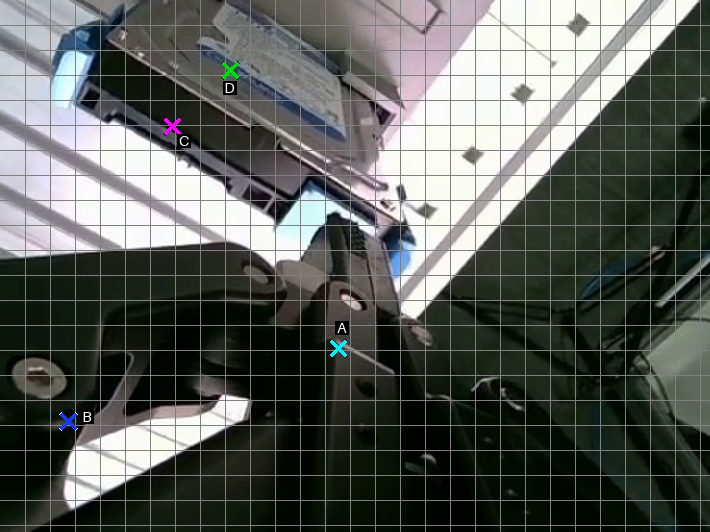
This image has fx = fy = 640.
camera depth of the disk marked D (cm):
20.5
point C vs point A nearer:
point A
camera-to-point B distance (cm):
7.1
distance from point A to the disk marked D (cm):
13.3
